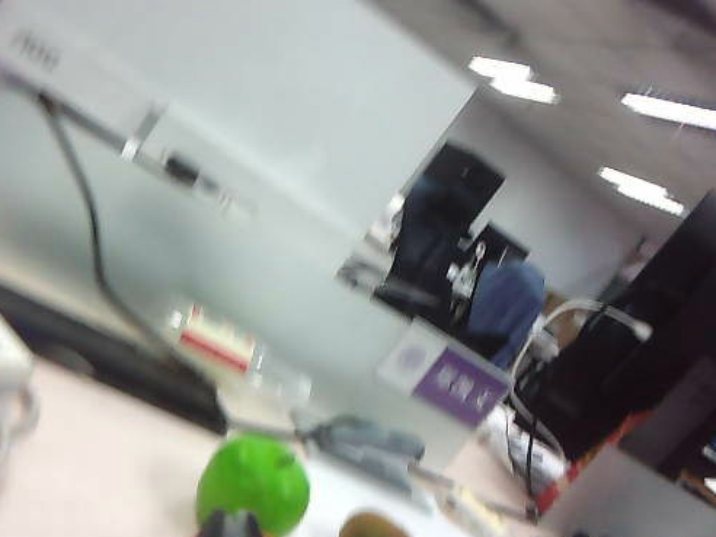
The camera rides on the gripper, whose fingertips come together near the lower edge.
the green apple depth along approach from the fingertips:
27 cm
